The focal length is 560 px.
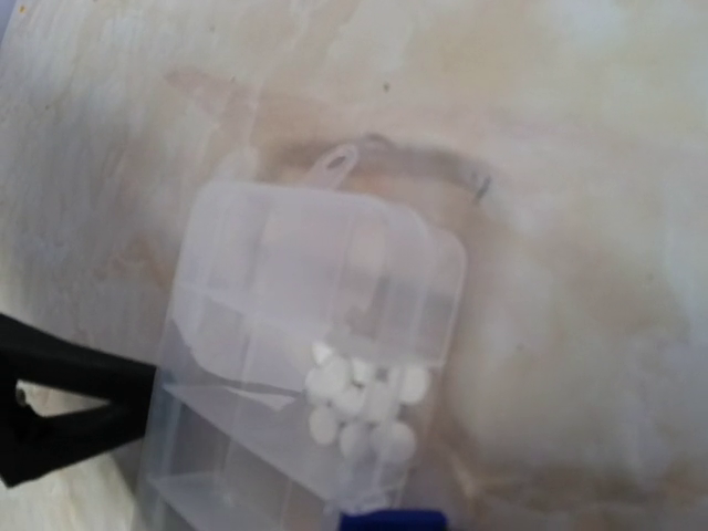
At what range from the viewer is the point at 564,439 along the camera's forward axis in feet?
0.28

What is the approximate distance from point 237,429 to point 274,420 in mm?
10

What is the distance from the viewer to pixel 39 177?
0.30 meters

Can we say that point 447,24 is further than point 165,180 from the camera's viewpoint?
No

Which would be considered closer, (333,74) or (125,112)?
(333,74)

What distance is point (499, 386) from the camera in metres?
0.10

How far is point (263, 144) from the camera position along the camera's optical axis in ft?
0.49

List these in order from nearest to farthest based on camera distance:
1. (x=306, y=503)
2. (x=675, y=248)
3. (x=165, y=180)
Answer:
1. (x=675, y=248)
2. (x=306, y=503)
3. (x=165, y=180)

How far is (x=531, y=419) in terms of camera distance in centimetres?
9.0

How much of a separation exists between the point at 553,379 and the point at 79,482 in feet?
0.65

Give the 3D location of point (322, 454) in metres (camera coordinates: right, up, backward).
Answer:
(-0.006, -0.041, -0.119)

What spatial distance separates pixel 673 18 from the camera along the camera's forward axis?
0.08 m

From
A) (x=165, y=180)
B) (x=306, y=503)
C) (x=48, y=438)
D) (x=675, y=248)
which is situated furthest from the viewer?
(x=165, y=180)

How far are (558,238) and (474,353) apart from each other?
2.5 cm

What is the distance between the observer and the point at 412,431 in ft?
0.35

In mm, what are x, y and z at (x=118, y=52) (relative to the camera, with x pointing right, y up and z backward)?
(-106, 98, -240)

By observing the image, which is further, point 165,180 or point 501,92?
point 165,180

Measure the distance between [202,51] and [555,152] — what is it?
135mm

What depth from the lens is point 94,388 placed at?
0.15 m

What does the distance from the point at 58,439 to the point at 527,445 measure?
0.14 meters

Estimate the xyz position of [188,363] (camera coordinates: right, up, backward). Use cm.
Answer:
(-4.6, -2.8, -15.8)

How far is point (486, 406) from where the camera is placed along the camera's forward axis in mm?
96

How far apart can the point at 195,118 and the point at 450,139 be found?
102mm
